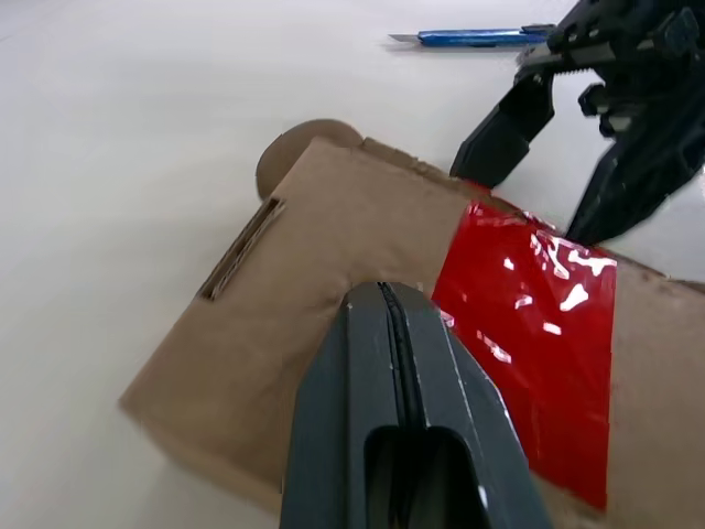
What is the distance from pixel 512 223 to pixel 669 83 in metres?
0.083

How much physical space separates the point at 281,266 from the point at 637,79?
14.9 cm

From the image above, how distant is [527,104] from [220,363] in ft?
0.580

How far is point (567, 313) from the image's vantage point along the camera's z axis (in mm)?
110

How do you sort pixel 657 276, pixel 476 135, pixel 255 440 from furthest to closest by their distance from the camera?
pixel 476 135 → pixel 657 276 → pixel 255 440

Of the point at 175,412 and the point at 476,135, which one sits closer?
the point at 175,412

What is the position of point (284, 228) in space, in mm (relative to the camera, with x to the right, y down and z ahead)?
(-18, -10, 114)

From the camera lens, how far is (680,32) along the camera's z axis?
137mm

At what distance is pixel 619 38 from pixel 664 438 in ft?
0.426

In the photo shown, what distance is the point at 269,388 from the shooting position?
89 mm

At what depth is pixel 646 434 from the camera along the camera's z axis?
96mm

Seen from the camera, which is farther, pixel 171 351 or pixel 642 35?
pixel 642 35

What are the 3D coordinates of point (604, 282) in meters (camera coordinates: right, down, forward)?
(0.069, 0.004, 0.118)

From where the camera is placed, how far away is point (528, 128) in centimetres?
20.0

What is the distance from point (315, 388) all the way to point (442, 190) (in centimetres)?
8.4

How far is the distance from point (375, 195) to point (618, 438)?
84 mm

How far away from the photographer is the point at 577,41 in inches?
6.34

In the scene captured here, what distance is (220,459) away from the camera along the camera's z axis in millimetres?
82

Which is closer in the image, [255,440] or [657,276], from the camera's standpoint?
[255,440]

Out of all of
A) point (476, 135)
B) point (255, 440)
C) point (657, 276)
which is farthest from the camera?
point (476, 135)

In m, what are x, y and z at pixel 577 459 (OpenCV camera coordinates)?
(0.048, 0.041, 0.090)

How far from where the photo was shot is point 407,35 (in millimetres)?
293

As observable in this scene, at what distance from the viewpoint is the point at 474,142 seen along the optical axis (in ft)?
0.649
